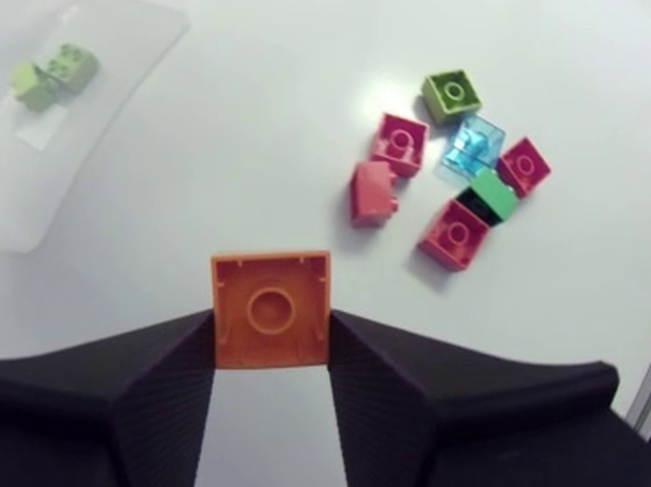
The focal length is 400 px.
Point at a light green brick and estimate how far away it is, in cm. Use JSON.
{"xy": [58, 70], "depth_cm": 23.0}
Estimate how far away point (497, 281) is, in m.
0.23
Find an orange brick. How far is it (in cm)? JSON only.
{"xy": [272, 309], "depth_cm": 10.3}
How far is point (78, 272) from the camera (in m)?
0.25
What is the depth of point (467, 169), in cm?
23.9
